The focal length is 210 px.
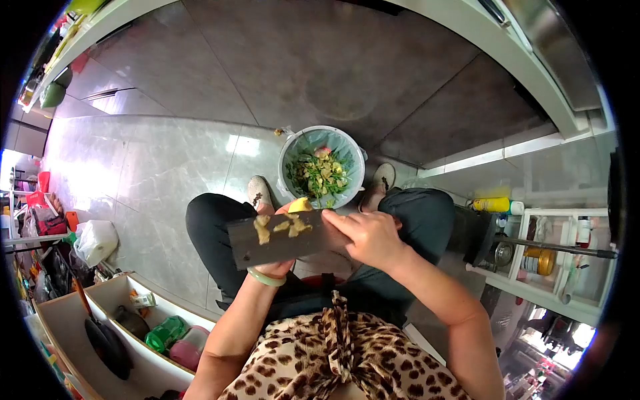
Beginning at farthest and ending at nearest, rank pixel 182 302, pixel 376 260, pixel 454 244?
pixel 454 244, pixel 182 302, pixel 376 260

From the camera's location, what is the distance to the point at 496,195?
0.69 metres

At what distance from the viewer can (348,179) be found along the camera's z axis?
70.1cm

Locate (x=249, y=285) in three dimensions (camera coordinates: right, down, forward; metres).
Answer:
(-0.106, 0.147, 0.315)

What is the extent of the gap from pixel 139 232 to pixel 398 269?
124.8 cm

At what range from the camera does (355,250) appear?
0.983 feet

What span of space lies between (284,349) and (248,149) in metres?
0.81

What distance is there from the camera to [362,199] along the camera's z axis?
2.756ft

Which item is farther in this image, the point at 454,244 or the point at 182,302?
the point at 454,244

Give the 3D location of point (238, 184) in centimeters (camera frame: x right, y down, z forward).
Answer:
(-31.5, -6.4, 84.8)

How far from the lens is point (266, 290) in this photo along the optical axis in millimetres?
326

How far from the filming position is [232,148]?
867 millimetres

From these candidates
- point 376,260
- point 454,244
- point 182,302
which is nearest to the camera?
point 376,260

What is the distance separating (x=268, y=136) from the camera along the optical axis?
865 mm

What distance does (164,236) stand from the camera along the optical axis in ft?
2.77

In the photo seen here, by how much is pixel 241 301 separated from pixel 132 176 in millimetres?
1149

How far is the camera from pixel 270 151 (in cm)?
85.1

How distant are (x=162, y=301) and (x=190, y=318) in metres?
0.18

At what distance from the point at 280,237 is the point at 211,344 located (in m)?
0.24

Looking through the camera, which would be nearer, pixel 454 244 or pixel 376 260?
pixel 376 260

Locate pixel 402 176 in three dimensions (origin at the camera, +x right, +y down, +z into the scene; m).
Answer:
(0.412, -0.100, 0.866)

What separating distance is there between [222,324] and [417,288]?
1.116ft
